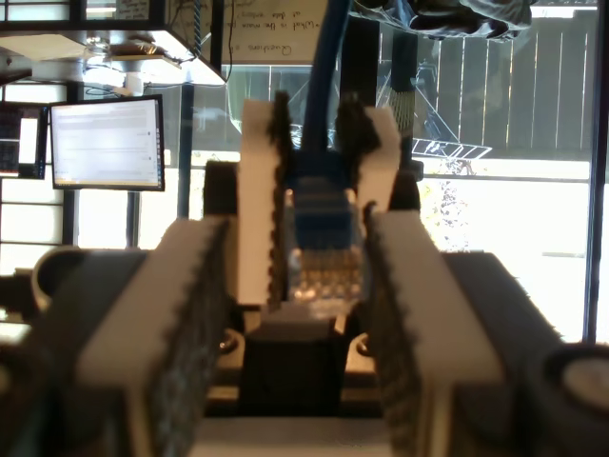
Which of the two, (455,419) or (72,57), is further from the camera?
(72,57)

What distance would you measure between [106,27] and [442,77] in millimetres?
1582

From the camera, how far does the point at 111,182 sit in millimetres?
1960

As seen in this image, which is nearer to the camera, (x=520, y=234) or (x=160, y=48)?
(x=160, y=48)

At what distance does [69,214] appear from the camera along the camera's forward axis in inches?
97.69

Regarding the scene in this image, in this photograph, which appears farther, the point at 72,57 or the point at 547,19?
the point at 547,19

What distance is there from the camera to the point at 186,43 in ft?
5.506

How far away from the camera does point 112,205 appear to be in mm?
2473

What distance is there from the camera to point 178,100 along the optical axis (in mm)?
2537

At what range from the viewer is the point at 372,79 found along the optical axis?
247.3 cm

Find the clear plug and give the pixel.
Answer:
(324, 229)

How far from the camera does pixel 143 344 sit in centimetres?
6.6

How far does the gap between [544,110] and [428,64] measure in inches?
21.61

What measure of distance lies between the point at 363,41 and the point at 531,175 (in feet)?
3.141

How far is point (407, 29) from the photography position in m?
1.874

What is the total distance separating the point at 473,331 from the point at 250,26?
7.658 feet

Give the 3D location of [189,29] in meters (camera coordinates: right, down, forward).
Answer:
(-0.397, -0.717, 2.061)

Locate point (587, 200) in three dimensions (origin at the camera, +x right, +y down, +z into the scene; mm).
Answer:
(1213, -135, 2486)
